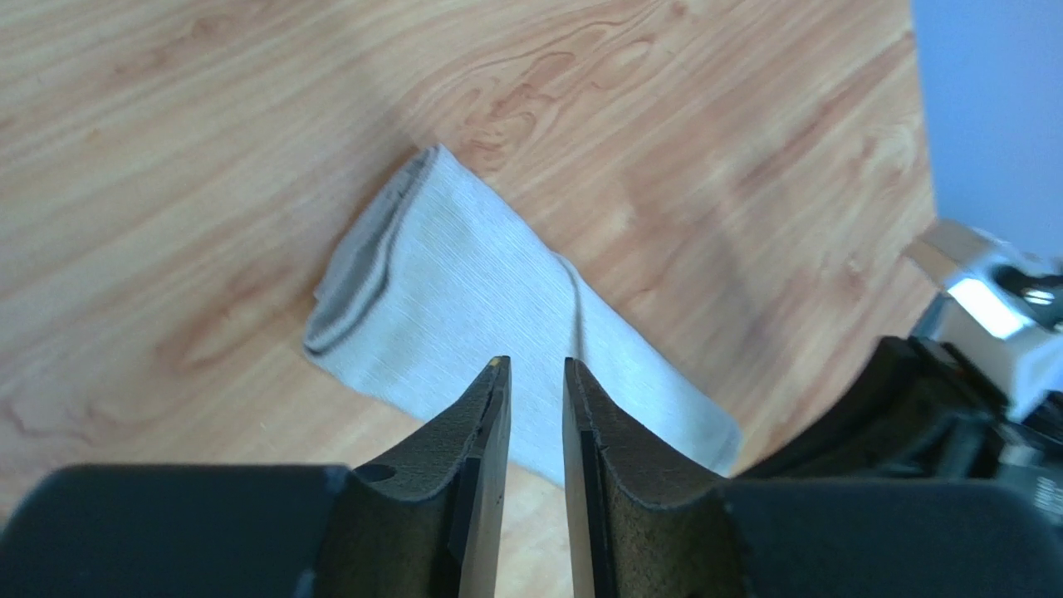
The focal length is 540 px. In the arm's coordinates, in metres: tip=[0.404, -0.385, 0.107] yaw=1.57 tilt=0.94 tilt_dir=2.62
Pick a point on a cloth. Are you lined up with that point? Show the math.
Cloth: at (444, 293)
Spot straight below the gripper: (430, 335)
Offset right in the picture ≈ 0.006 m
Offset up in the picture ≈ 0.016 m
Picture right, in the arm's axes = (cos(yaw), sin(yaw)) = (cos(1.57), sin(1.57)) = (0.001, 1.000)
Picture up, in the arm's axes = (-sin(yaw), cos(yaw)) = (-1.000, 0.001)
Move = offset right · picture right + offset up · picture up = 0.006 · (0.001, 1.000) + 0.016 · (-1.000, 0.001) = (-0.016, 0.006) m
Target = tip + move = (0.404, -0.385) + (-0.016, 0.006) = (0.388, -0.379) m
Distance to move = √((-0.016)² + 0.006²) = 0.017 m
Lined up (within 0.02 m)? 0.017 < 0.02, so yes
